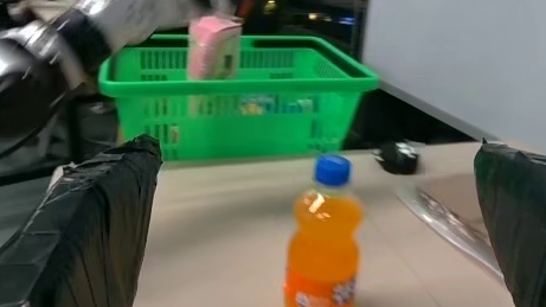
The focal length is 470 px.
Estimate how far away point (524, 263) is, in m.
0.081
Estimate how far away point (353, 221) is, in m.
0.359
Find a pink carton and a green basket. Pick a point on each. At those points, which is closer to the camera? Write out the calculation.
Pink carton: pixel (212, 46), depth ≈ 61.3 cm
Green basket: pixel (251, 98), depth ≈ 69.9 cm
Compare the depths: 61.3 < 69.9
Closer: pink carton
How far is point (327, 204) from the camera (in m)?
0.359
